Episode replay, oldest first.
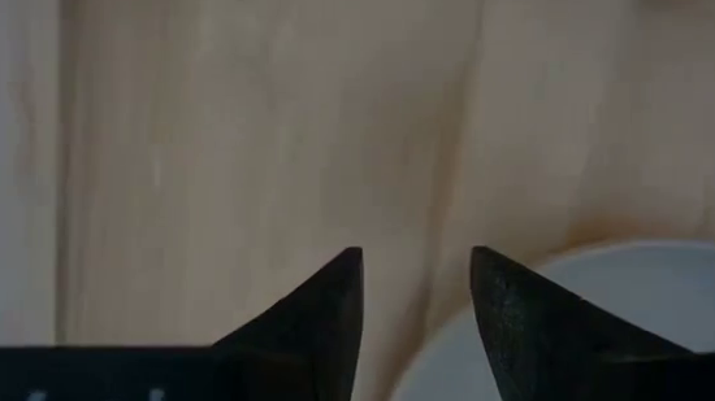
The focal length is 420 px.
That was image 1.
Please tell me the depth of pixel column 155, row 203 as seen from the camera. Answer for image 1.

6.1 inches.

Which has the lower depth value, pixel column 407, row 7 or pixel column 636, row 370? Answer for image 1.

Pixel column 636, row 370.

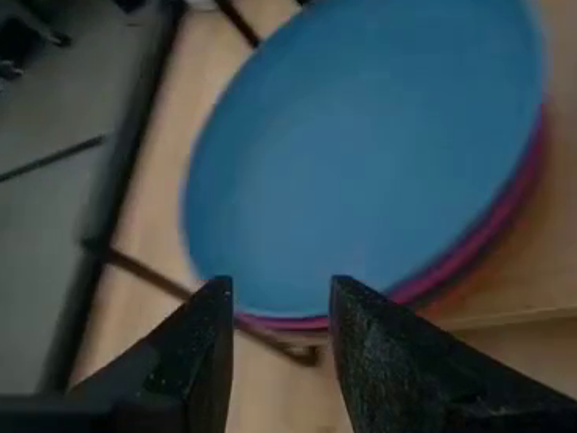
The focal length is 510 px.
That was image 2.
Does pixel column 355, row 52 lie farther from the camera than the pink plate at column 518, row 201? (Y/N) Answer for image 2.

Y.

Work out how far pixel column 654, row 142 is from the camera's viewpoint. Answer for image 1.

5.9 inches.

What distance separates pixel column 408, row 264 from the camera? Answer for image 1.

6.3 inches.

